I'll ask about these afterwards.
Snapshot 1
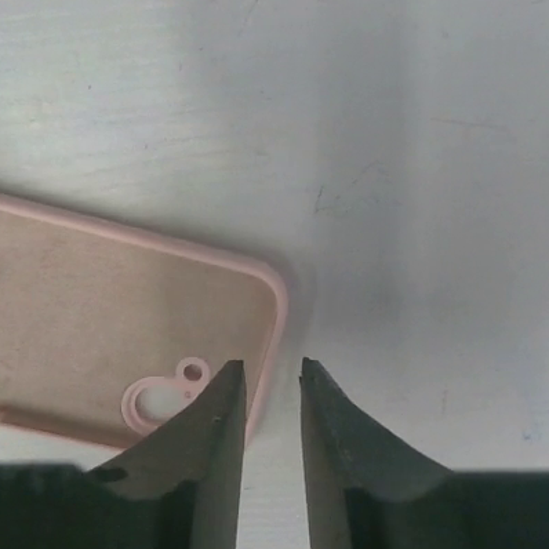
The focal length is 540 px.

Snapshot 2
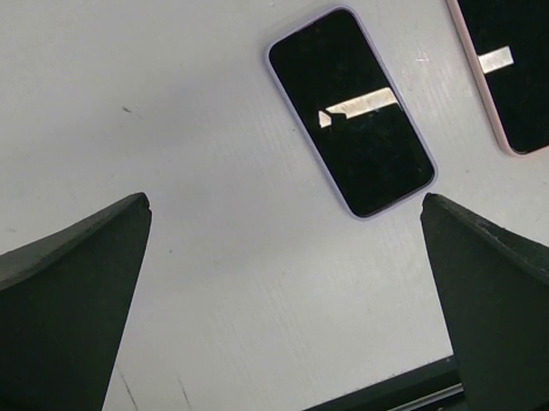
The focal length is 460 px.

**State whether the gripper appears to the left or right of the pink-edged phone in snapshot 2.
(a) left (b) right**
(a) left

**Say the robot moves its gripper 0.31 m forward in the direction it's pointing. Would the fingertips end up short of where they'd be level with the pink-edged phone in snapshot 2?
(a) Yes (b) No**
(b) No

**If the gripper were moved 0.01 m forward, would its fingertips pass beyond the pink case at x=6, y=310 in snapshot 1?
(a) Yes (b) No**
(b) No

